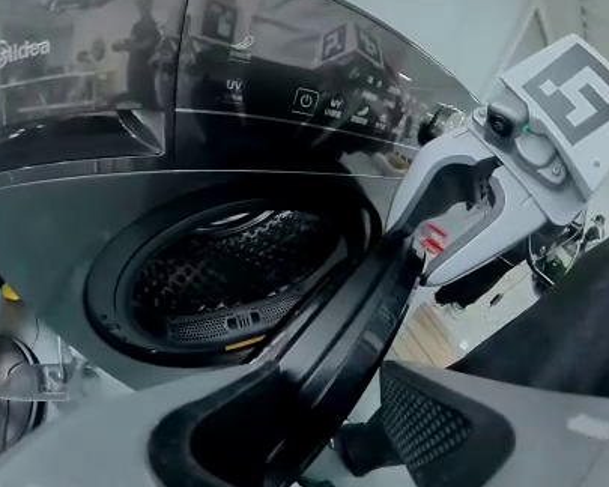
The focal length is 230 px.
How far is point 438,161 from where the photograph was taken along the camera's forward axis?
153mm

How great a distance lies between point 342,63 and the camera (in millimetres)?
140

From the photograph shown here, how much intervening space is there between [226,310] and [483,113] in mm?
507

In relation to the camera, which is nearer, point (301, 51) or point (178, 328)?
point (301, 51)

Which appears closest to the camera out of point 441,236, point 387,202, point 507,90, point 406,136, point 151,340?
point 507,90

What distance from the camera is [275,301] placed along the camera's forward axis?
511 mm

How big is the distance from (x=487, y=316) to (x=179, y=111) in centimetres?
256.5

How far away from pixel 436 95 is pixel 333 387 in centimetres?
27.2

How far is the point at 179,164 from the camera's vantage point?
15.0cm

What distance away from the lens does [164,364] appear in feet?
1.230

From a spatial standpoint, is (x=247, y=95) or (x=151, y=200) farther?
(x=151, y=200)

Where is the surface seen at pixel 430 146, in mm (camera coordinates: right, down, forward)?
(101, -81, 162)

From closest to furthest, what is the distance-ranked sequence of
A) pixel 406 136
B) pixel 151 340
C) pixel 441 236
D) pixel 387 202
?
pixel 406 136, pixel 387 202, pixel 151 340, pixel 441 236

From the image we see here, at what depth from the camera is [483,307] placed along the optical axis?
69.11 inches

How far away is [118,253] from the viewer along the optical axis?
186 millimetres

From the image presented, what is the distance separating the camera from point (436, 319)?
48.64 inches

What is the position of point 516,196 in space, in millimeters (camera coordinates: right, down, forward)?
(141, -34, 115)

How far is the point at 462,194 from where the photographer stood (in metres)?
0.175

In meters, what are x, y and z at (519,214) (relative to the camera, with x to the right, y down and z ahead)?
(0.140, -0.021, 0.113)

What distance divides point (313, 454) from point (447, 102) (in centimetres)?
32.3

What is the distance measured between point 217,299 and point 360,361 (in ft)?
1.321

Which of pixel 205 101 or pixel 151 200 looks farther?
pixel 151 200

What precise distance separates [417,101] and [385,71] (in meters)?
0.056
